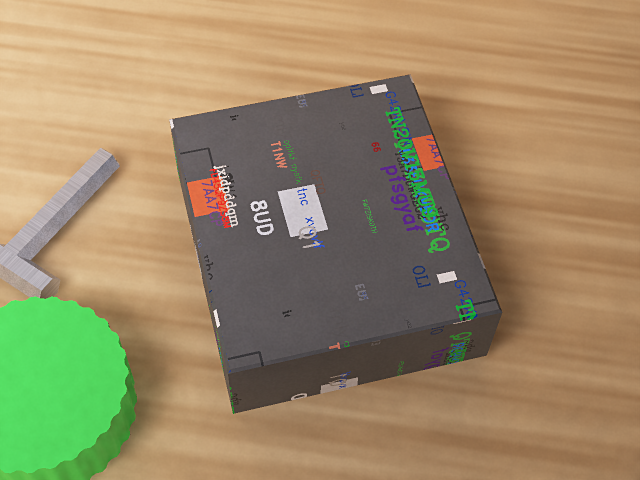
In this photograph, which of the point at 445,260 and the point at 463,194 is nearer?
the point at 445,260

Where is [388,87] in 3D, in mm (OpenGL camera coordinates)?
(21, 46, -324)

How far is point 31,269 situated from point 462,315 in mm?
125

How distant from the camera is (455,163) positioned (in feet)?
1.13

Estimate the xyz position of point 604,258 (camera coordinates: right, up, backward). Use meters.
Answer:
(0.087, -0.006, -0.328)

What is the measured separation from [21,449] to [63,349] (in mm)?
29

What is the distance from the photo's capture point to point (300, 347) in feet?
0.91

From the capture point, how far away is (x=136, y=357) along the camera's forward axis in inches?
12.09

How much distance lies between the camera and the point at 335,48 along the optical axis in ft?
1.21

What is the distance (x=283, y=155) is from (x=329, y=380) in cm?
6.6

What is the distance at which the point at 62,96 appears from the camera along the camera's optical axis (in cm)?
35.5

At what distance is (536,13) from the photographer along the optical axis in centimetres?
37.9

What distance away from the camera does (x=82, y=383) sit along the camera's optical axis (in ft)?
0.93

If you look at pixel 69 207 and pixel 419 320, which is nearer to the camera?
pixel 419 320

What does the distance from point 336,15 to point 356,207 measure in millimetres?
103

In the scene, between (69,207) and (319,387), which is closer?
(319,387)

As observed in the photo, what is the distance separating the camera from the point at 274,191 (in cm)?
30.3
